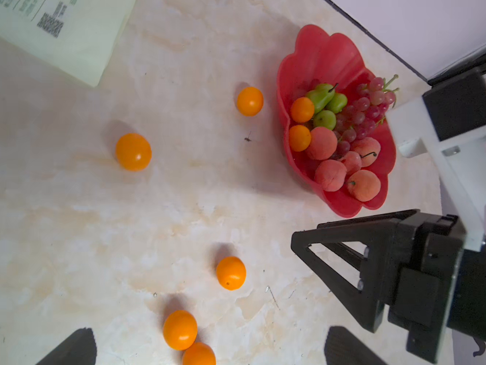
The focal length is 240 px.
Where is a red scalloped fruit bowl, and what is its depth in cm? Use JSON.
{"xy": [325, 59], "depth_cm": 36.7}
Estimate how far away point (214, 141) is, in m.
0.294
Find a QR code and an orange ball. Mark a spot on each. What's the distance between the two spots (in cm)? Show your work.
QR code: at (50, 24), depth ≈ 21.1 cm
Orange ball: at (198, 357), depth ≈ 22.9 cm
Gap across the image ≈ 30.7 cm
Depth gap = 22.9 − 21.1 = 1.8 cm
Straight-line distance = √(gap across the image² + depth gap²) = √(30.7² + 1.8²) = 30.8 cm
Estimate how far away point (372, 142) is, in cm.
36.9
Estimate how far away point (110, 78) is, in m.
0.244
